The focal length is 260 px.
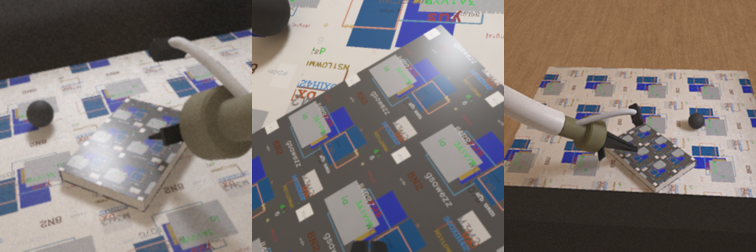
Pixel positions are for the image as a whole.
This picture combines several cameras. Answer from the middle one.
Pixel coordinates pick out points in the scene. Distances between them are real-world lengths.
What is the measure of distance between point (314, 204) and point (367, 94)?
0.081 metres

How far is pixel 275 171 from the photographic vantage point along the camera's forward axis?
17.0 centimetres

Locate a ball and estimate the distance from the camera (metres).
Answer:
[262,7], 0.219 metres

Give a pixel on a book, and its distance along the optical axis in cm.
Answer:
(389, 180), 15.4 cm

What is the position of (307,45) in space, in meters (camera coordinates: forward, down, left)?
(0.244, -0.076, 0.066)

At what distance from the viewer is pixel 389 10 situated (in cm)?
24.4

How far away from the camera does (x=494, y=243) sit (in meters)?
0.132

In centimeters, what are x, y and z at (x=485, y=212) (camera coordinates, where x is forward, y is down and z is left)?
(13.8, 4.5, -5.6)

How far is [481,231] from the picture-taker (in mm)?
135

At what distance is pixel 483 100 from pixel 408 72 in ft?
0.172

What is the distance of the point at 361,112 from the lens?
0.580 feet

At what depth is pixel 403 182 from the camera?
15.2cm

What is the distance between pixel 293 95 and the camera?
222 mm

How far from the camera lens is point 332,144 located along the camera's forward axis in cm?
17.1
